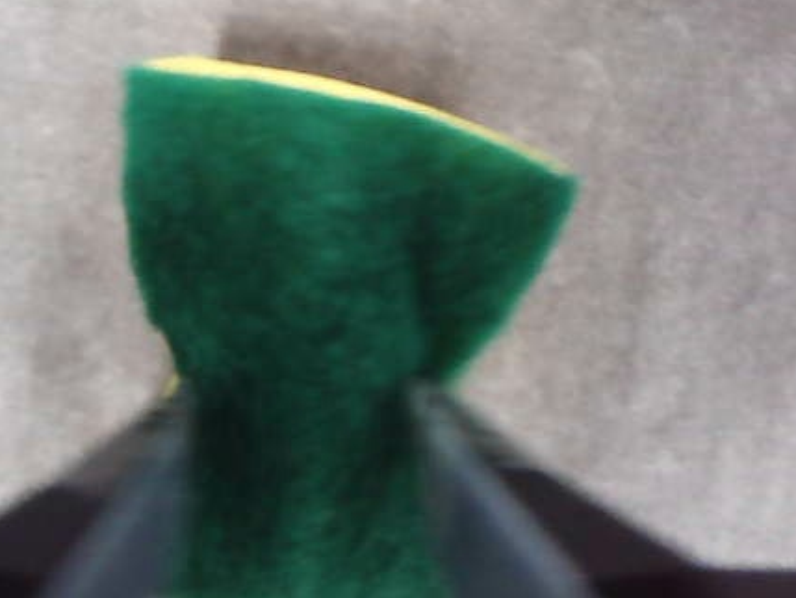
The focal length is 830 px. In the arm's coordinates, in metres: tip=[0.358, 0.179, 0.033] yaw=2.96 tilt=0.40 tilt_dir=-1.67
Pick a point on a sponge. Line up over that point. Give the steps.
Sponge: at (338, 236)
Going straight down, the gripper lands at: (305, 404)
Offset right in the picture ≈ 0.005 m
Offset up in the picture ≈ 0.027 m
Picture right, in the arm's axes = (cos(yaw), sin(yaw)) = (cos(2.96), sin(2.96)) = (-0.984, 0.181)
Picture up, in the arm's axes = (-sin(yaw), cos(yaw)) = (-0.181, -0.984)
Move = offset right × picture right + offset up × picture up = 0.005 × (-0.984, 0.181) + 0.027 × (-0.181, -0.984) = (-0.010, -0.026) m
Target = tip + move = (0.358, 0.179) + (-0.010, -0.026) = (0.348, 0.153) m
Length of the move = √((-0.010)² + (-0.026)²) = 0.028 m
Lined up before moving (within 0.02 m)? 0.028 ≥ 0.02, so no
